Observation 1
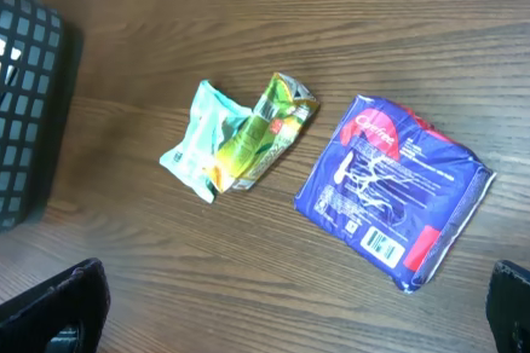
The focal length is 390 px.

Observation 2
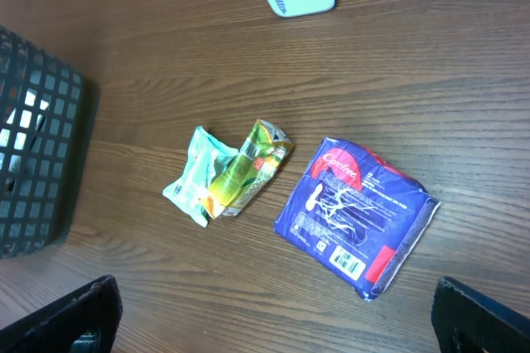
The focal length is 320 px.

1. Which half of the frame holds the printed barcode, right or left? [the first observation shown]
Right
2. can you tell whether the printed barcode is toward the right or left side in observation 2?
Right
